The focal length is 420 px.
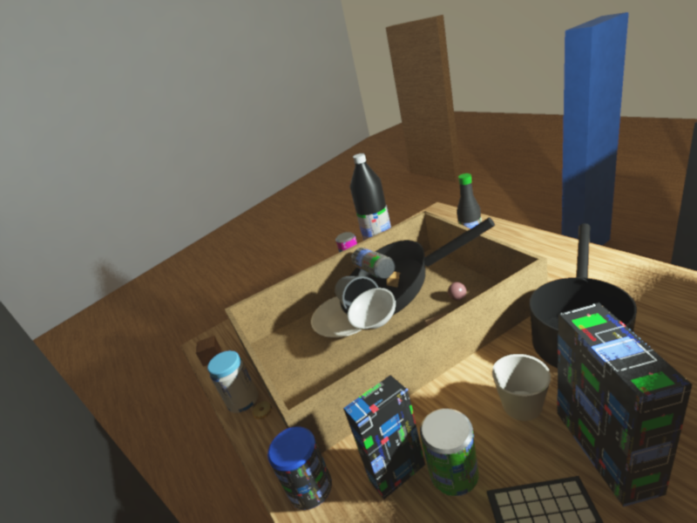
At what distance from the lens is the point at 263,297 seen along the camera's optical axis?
1.020 meters

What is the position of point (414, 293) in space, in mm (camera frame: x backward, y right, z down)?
(-917, 143, 69)

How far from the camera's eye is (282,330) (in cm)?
106.4

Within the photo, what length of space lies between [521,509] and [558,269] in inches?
23.95

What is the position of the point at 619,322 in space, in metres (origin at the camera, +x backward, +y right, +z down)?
(-0.550, 0.355, 0.080)

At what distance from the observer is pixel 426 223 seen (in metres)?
1.188

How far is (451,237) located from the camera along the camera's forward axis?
1.109 m

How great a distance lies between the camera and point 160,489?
1875 mm

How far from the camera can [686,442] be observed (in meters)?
0.610

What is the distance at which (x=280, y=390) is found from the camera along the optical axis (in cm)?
88.9

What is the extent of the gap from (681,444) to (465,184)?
2.146 ft

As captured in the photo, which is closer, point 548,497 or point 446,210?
point 548,497

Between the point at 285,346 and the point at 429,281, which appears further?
the point at 429,281

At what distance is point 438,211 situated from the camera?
143.3cm

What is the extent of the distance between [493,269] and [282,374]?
55.2 centimetres

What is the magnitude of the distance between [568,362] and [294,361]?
569 mm

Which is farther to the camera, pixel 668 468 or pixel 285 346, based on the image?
pixel 285 346
